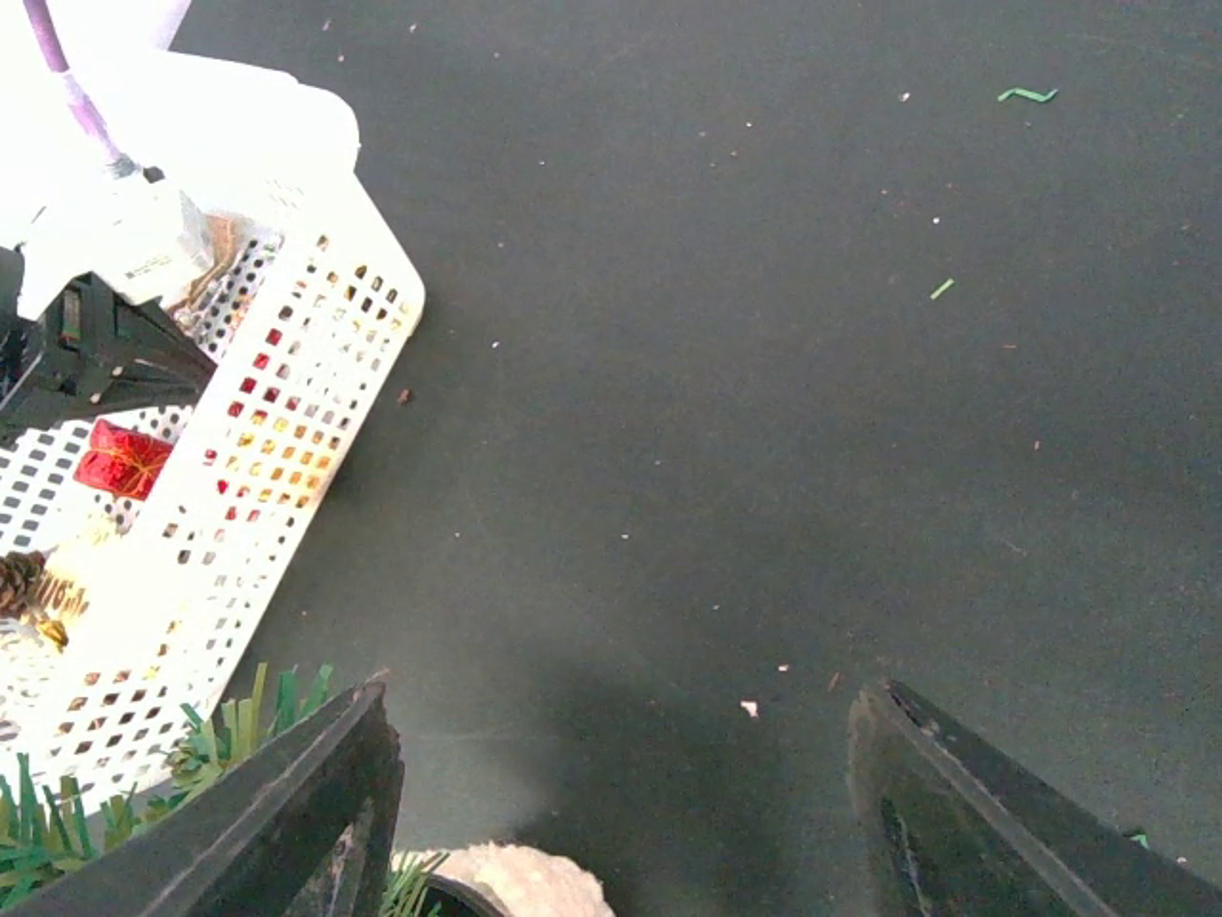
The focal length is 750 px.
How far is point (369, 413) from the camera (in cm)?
37.8
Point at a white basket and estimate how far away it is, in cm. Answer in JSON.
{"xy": [180, 597], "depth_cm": 30.2}
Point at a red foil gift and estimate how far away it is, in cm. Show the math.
Position in the image: (125, 459)
Opposite edges: (110, 491), (134, 433)
Size in the image = sqrt((134 - 110)**2 + (491 - 433)**2) = 63 px
True size ~ 3.4 cm
Depth = focal length * true size / size in the image = 750 * 3.4 / 63 = 40.5 cm
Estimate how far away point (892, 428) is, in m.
0.26
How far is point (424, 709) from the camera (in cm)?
31.6
